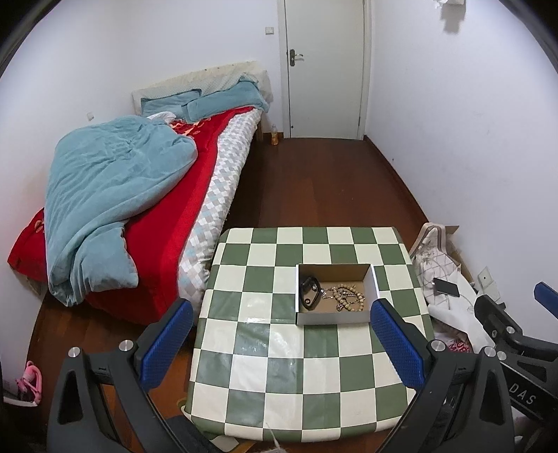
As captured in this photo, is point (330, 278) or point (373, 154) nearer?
point (330, 278)

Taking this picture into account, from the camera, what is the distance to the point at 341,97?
74.69 inches

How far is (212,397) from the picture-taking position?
1.019 feet

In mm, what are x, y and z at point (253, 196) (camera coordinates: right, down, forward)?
(-179, -208, 1491)

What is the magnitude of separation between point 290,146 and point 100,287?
2042 mm

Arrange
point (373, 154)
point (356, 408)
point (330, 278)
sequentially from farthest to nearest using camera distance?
point (373, 154), point (330, 278), point (356, 408)

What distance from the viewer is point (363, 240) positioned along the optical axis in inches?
23.43

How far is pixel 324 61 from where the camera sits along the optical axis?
162.9cm

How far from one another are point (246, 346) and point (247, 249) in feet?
0.881

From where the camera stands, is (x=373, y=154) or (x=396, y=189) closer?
(x=396, y=189)

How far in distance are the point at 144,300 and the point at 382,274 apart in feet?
2.269

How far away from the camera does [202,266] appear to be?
1.849 feet

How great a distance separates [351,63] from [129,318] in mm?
2560

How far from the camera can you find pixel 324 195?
4.834 feet

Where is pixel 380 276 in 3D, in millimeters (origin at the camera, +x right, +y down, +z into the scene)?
(262, 128, 502)

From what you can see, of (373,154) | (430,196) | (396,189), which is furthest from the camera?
(373,154)

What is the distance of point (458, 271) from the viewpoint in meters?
0.732

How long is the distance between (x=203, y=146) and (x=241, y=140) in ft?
0.811

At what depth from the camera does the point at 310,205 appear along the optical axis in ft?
4.602

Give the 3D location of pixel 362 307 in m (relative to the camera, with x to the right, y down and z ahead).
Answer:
(0.191, 0.183, 0.442)

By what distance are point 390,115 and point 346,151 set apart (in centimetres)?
60.5

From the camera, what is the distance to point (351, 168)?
5.740 feet

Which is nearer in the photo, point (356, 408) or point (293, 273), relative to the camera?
point (356, 408)
